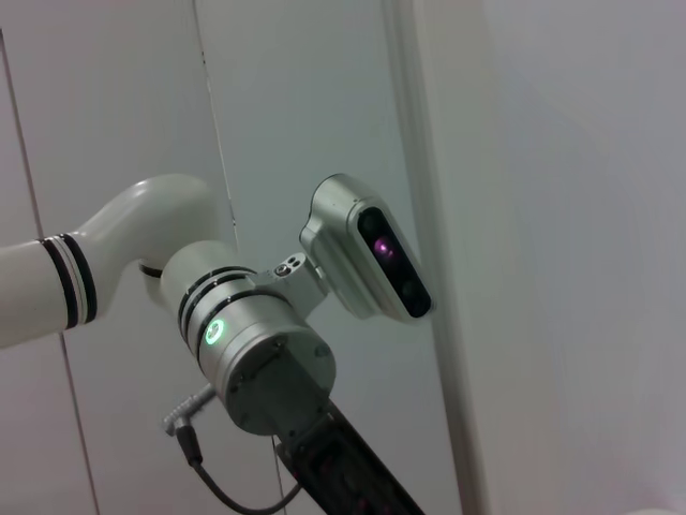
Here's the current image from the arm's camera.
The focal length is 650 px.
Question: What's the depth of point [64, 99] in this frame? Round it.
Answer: 110 centimeters

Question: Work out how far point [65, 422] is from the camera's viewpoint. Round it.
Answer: 106 centimeters

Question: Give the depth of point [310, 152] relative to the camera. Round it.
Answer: 111 centimeters

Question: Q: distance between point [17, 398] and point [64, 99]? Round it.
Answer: 50 centimeters

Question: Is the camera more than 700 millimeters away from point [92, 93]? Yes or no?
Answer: yes

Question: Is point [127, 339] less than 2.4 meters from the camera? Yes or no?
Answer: yes

